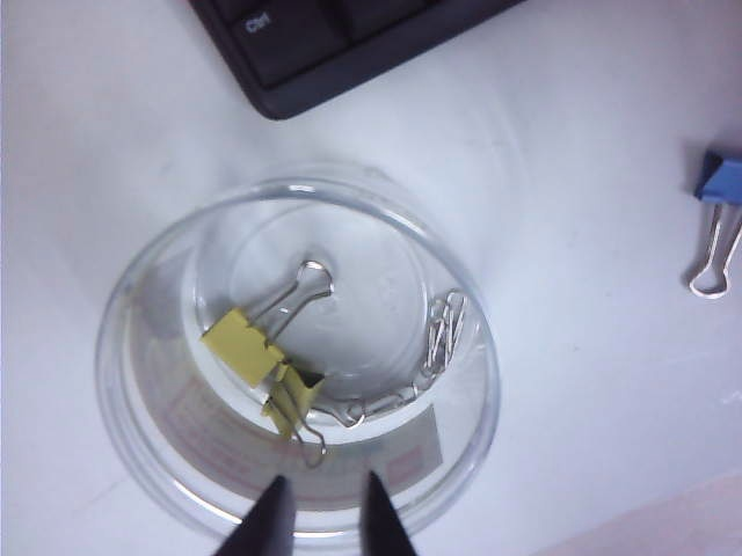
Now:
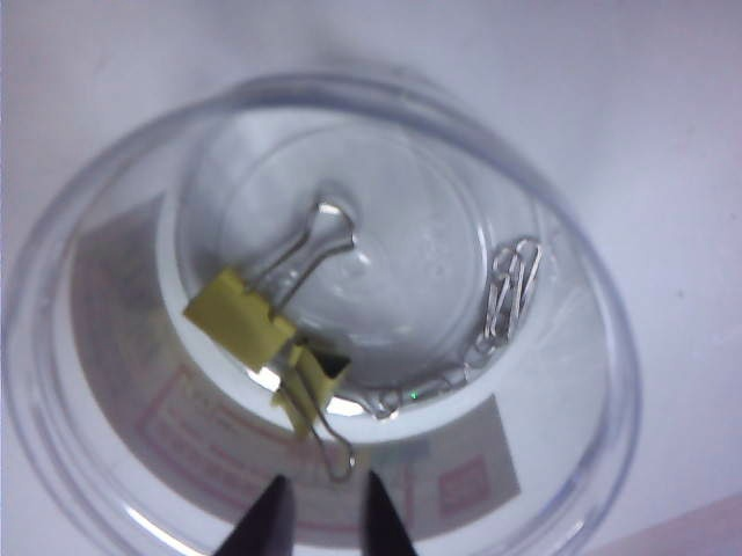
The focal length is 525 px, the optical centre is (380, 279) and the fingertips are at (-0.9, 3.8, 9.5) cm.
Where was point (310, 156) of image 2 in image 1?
[301, 224]
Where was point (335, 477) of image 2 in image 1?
[310, 465]
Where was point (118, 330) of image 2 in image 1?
[148, 349]
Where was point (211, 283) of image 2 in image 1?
[222, 317]
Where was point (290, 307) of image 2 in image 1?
[281, 337]
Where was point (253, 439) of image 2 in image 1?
[246, 436]
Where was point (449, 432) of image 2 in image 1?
[398, 433]
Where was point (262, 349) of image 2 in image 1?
[258, 369]
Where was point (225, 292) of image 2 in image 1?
[233, 325]
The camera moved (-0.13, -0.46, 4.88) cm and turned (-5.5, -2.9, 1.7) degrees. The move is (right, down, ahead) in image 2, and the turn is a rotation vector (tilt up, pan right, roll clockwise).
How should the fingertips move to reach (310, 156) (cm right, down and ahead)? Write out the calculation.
In image 1: (301, 224)
Lens distortion: small
With the camera's turn undone = (301, 224) rotated by (5.5, 2.9, -1.7) degrees = (325, 175)
Shift in y = 175 − 156 = 19 px
Pixels from centre = 175 − 279 = -104 px
Depth = (focal length × move down − pixels from centre × move ahead) ÷ shift = (525 × (-0.46) − (-104) × 4.88) ÷ 19 = (-241.5 − (-507.52)) ÷ 19 = 266.02 ÷ 19 = 14.0 cm
Right of the camera = (x − centre x) × depth ÷ focal length = (310 − 380) × 14.0 ÷ 525 = -1.9 cm
Down from the camera = (y − centre y) × depth ÷ focal length = (156 − 279) × 14.0 ÷ 525 = -3.3 cm
Offset = (right, down, depth) − fingertips = (-1.9, -3.3, 14.0) − (-0.9, 3.8, 9.5) = (-1.0, -7.1, 4.5) cm
Would closing now pinch that exact spot? no
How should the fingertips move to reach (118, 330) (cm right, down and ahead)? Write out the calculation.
In image 1: (148, 349)
Lens distortion: small
With the camera's turn undone = (148, 349) rotated by (5.5, 2.9, -1.7) degrees = (182, 304)
Shift in x = 182 − 118 = 64 px
Pixels from centre = 182 − 380 = -198 px
Depth = (focal length × move right − pixels from centre × move ahead) ÷ shift = (525 × (-0.13) − (-198) × 4.88) ÷ 64 = (-68.25 − (-966.24)) ÷ 64 = 897.99 ÷ 64 = 14.0 cm
Right of the camera = (x − centre x) × depth ÷ focal length = (118 − 380) × 14.0 ÷ 525 = -7.0 cm
Down from the camera = (y − centre y) × depth ÷ focal length = (330 − 279) × 14.0 ÷ 525 = 1.4 cm
Offset = (right, down, depth) − fingertips = (-7.0, 1.4, 14.0) − (-0.9, 3.8, 9.5) = (-6.1, -2.4, 4.5) cm
Would closing now pinch that exact spot? no
